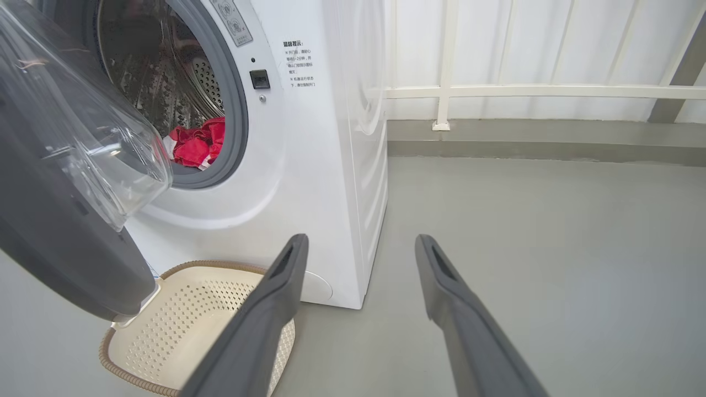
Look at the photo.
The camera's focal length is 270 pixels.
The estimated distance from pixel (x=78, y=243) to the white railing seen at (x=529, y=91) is 1408 millimetres.
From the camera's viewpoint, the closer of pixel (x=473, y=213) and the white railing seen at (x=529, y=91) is pixel (x=473, y=213).
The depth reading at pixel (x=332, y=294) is 563 millimetres.
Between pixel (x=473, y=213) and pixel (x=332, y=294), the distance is 538 millimetres.
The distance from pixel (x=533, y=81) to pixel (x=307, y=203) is 1188 millimetres.
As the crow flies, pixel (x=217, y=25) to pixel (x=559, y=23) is 1233 millimetres.
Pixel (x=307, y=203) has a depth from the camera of 421 millimetres.
